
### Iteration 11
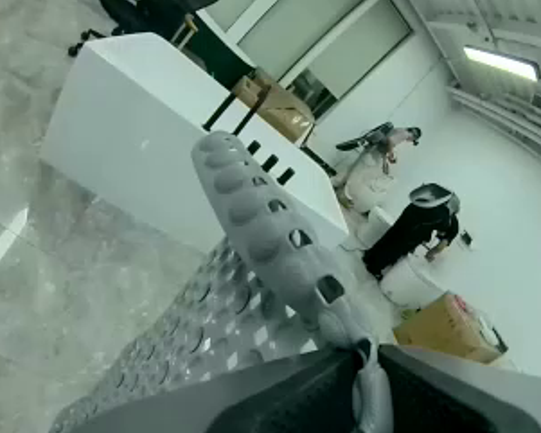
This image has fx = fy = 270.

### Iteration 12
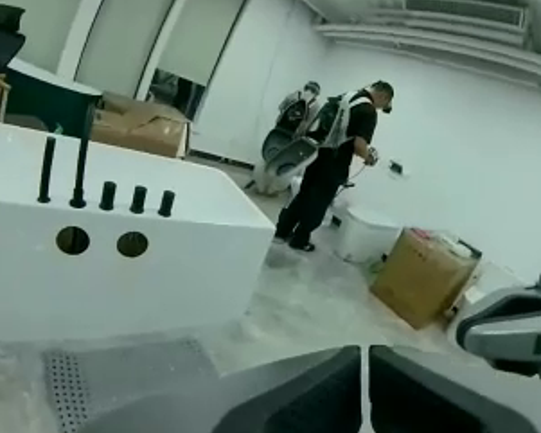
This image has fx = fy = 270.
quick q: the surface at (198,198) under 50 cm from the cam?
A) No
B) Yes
A
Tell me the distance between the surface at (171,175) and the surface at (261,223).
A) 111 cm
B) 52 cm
B
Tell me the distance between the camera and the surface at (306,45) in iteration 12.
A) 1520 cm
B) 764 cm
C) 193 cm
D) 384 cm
D
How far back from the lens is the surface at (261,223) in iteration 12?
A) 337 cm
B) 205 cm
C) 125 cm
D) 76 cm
C
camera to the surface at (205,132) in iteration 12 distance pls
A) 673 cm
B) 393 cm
B
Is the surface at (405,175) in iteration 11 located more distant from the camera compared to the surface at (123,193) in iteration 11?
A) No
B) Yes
B
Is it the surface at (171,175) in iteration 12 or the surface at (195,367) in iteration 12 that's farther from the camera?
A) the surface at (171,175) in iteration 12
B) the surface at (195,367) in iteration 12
A
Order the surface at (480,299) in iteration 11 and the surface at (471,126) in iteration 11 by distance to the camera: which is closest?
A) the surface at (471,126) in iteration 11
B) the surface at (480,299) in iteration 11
B
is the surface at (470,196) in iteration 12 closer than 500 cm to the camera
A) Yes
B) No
A
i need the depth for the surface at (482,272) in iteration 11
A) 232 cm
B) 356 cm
A
